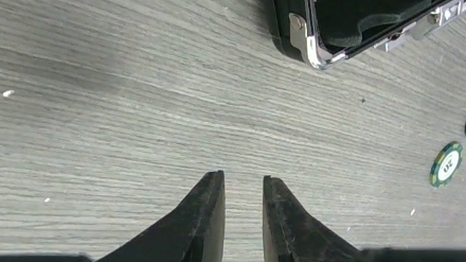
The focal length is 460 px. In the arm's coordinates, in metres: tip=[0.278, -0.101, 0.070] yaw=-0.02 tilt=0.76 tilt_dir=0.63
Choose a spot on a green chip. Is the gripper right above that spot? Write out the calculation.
Green chip: pixel (446, 163)
Where the gripper would land: (158, 122)
Error right in the picture ~ 0.243 m
Error up in the picture ~ -0.101 m
Picture right, in the arm's axes = (cos(yaw), sin(yaw)) = (cos(-0.02), sin(-0.02)) = (1.000, -0.020)
Picture up, in the arm's axes = (-sin(yaw), cos(yaw)) = (0.020, 1.000)
Move = error right * picture right + error up * picture up = 0.243 * (1.000, -0.020) + (-0.101) * (0.020, 1.000) = (0.241, -0.106) m
New position = tip + move = (0.278, -0.101) + (0.241, -0.106) = (0.519, -0.207) m
Distance to move = sqrt(0.241**2 + (-0.106)**2) = 0.263 m
Lined up (within 0.02 m)? 0.263 >= 0.02, so no
